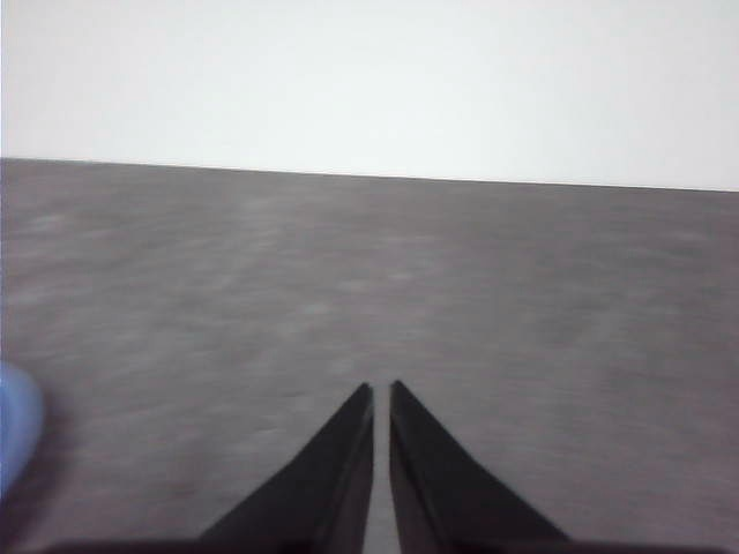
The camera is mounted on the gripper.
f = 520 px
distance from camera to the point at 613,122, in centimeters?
Roughly 69 centimeters from the viewpoint.

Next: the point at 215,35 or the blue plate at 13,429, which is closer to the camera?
The blue plate at 13,429.

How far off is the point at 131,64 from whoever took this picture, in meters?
Approximately 0.75 meters.

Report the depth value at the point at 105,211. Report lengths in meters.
Somewhere near 0.64 meters.

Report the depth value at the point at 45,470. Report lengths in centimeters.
About 30 centimeters.

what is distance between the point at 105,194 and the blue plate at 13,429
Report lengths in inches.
Straight line: 19 inches.

